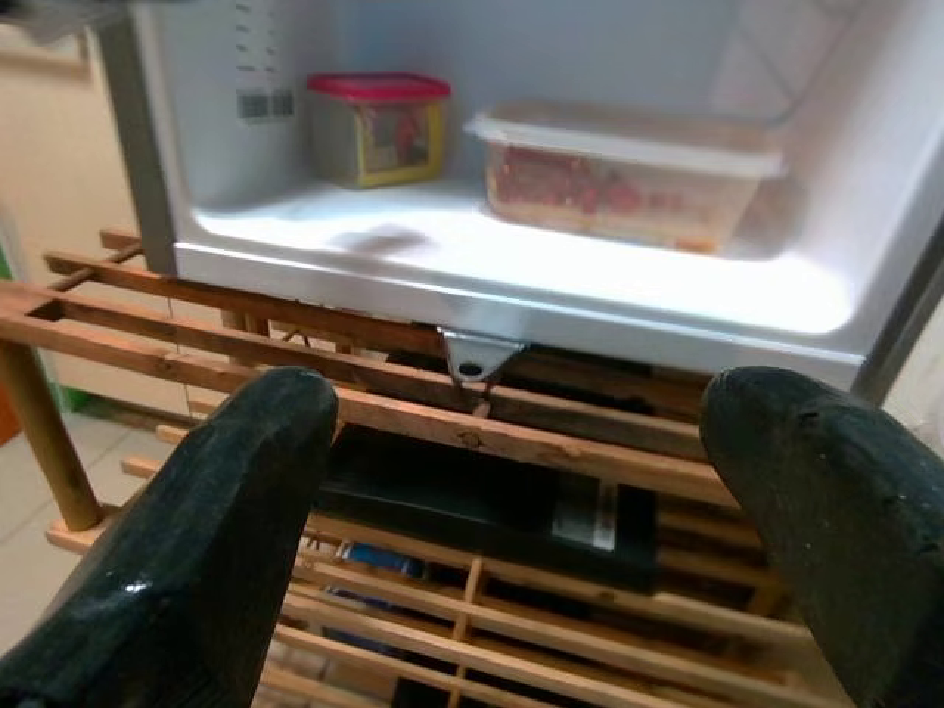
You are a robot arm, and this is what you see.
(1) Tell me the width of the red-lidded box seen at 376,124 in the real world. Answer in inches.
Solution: 3.9 in.
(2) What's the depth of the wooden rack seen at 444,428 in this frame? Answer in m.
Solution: 0.273 m.
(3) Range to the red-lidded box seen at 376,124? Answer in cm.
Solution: 40.7 cm.
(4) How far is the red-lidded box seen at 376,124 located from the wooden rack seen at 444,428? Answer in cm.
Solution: 23.9 cm.
